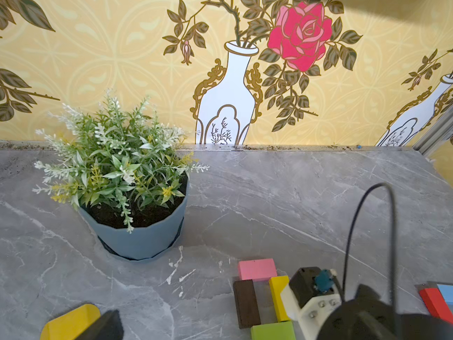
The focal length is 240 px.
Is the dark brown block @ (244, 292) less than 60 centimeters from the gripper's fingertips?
Yes.

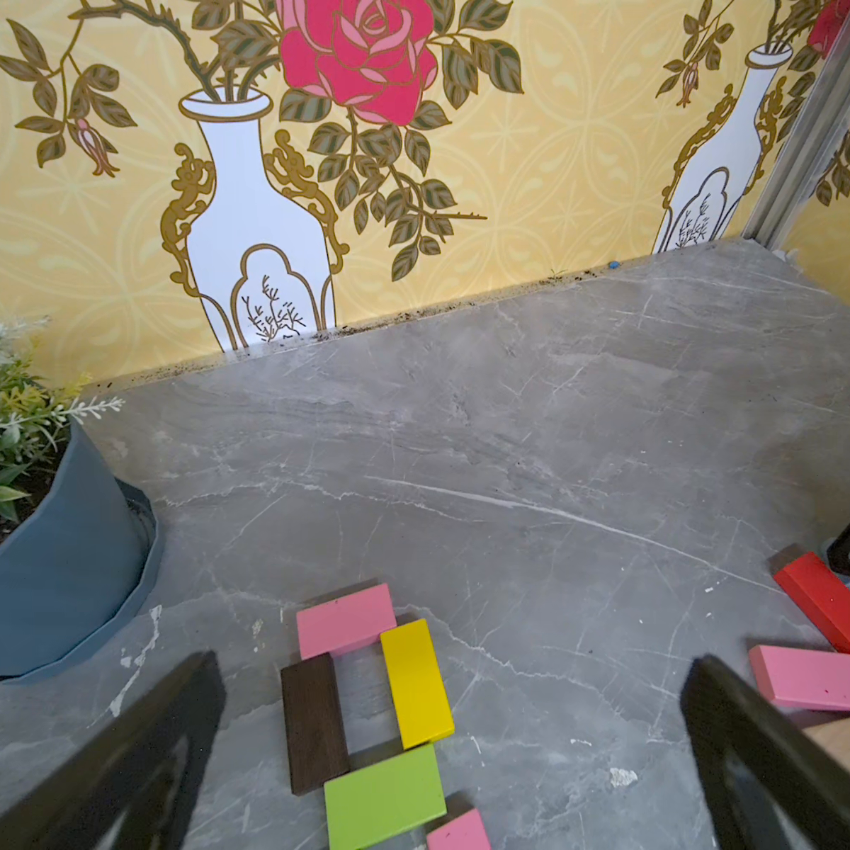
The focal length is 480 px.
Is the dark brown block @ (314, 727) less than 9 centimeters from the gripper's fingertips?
No.

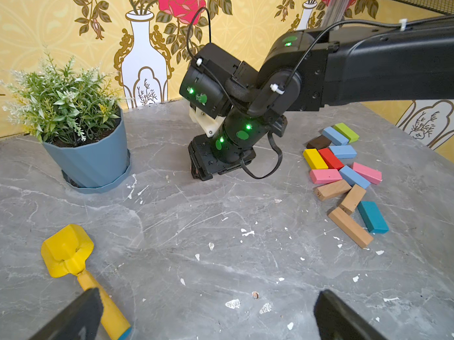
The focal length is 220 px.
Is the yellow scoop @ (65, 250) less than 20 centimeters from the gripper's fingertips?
No.

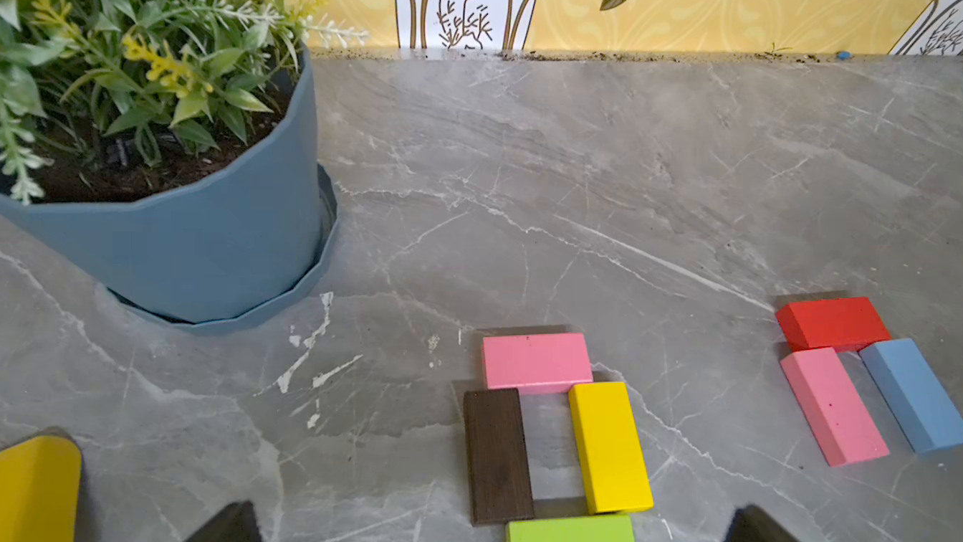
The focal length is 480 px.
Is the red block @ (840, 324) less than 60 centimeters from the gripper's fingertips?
Yes.

